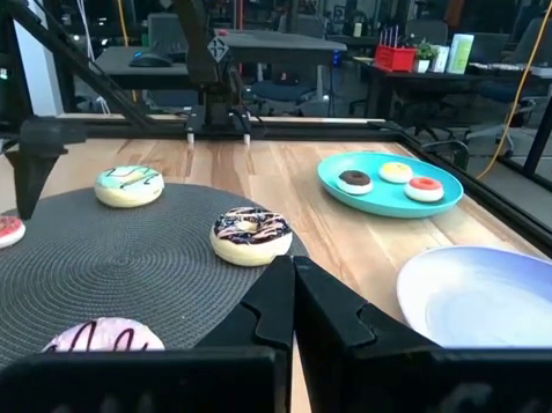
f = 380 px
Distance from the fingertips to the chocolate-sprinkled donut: 27.2 cm.
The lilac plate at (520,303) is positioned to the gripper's right.
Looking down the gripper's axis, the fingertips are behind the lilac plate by 19.4 cm.
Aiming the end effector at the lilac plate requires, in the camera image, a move down.
